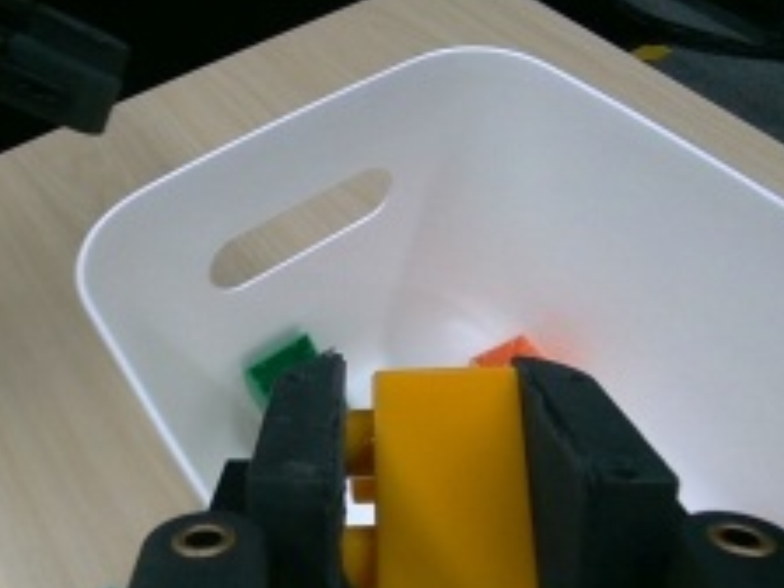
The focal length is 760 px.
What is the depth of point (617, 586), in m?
0.07
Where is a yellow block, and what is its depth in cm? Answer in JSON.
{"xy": [453, 526], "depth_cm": 9.2}
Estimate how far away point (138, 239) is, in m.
0.25
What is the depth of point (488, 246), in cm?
33.6
